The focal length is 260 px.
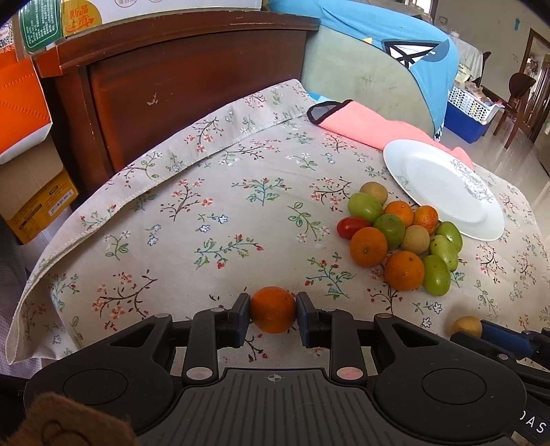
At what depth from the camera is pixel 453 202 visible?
0.898ft

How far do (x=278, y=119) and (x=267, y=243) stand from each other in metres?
0.245

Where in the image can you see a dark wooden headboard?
[178,68]

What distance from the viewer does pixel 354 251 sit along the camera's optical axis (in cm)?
19.6

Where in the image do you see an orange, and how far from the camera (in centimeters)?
[273,309], 13.3 centimeters

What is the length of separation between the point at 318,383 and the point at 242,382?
0.064ft

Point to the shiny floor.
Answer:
[522,154]

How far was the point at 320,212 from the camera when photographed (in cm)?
23.9

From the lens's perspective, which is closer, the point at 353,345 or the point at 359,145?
the point at 353,345

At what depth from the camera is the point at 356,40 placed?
15.09 inches

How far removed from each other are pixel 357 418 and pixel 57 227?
0.436 meters

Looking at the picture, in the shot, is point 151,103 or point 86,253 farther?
point 151,103

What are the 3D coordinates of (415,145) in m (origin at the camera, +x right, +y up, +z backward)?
(0.221, 0.145, -0.343)

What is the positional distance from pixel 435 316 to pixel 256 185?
210 millimetres

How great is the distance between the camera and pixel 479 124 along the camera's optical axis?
119.6cm

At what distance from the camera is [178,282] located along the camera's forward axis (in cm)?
18.0

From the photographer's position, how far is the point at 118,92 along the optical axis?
0.614 feet

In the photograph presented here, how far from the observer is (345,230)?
0.701ft

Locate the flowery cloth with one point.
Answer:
[207, 223]

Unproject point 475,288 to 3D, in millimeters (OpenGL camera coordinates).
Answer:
(199, -51, -194)

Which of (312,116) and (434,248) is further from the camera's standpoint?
(312,116)
